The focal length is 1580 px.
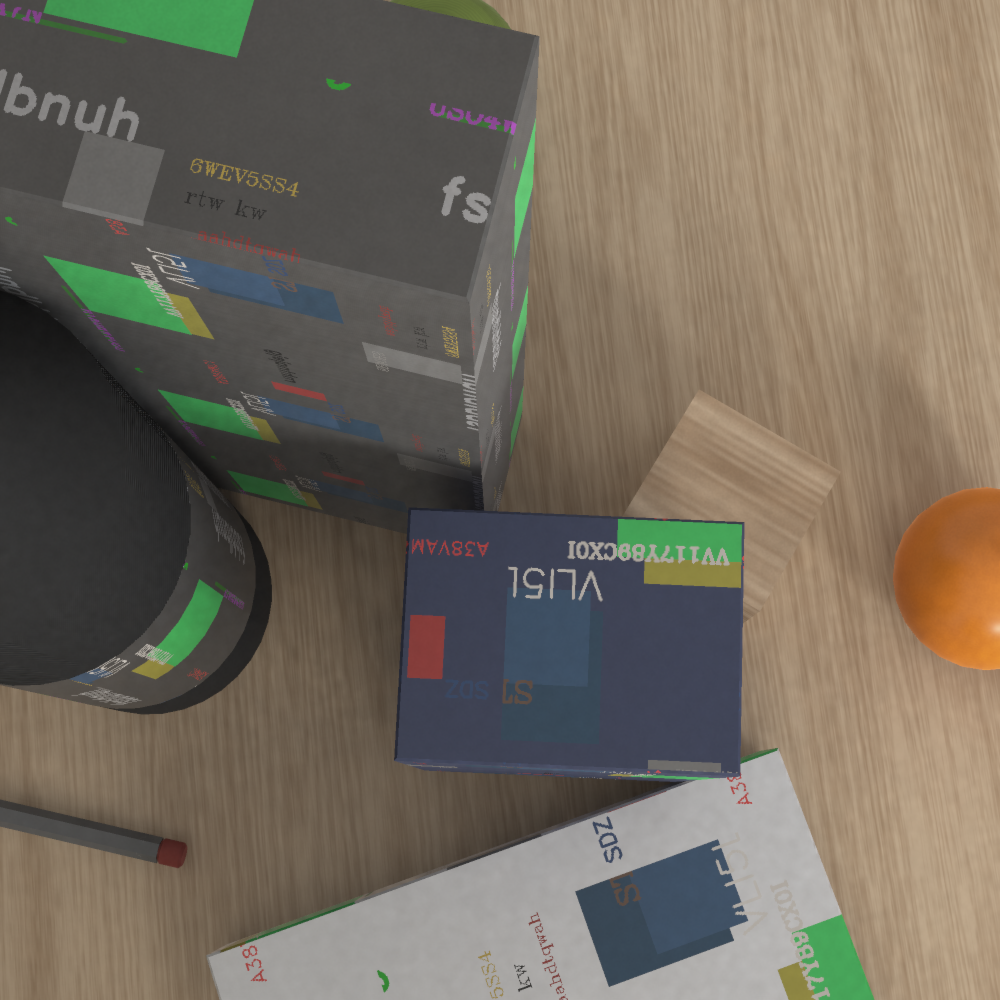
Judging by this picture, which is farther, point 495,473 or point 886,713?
point 886,713

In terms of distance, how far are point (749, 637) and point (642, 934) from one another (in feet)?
0.392

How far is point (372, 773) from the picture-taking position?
57.5 cm

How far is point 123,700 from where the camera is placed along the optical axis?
506mm

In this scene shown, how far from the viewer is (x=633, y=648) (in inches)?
16.44

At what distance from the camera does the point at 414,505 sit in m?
0.522

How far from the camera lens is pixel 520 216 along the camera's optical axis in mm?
358

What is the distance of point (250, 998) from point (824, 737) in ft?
0.728

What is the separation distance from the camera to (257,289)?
12.40 inches

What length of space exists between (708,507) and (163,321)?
9.18 inches

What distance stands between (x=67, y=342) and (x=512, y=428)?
0.711ft

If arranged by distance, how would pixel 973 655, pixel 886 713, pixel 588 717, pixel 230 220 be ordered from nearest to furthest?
pixel 230 220 → pixel 588 717 → pixel 973 655 → pixel 886 713

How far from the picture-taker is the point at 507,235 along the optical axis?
336 mm

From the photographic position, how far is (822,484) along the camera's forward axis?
1.762ft

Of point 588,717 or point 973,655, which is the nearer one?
point 588,717

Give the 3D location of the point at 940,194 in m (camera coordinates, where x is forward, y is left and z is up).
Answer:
(0.615, -0.171, 0.119)

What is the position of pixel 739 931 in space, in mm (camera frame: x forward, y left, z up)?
(523, -79, -143)
